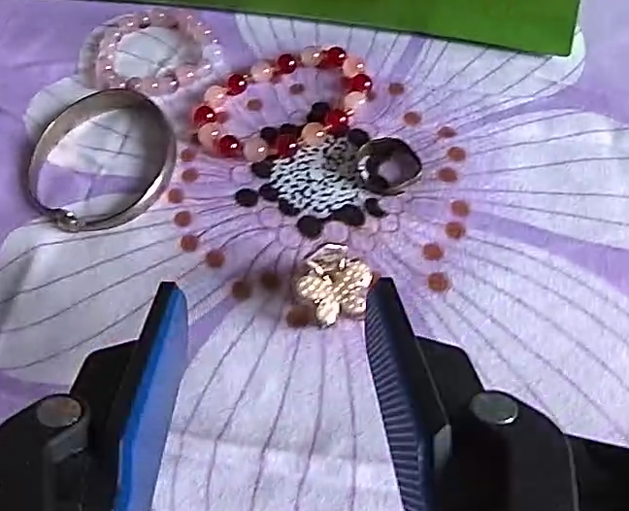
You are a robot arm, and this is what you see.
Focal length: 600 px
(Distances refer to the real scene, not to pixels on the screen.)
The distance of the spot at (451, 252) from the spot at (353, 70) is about 0.082 meters.
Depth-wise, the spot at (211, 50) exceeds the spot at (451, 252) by 0.053 meters.
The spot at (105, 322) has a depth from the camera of 0.178 meters.
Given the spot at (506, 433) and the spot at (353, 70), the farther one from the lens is the spot at (353, 70).
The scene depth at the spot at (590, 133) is 0.189 meters.
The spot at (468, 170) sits 0.188 meters from the camera.
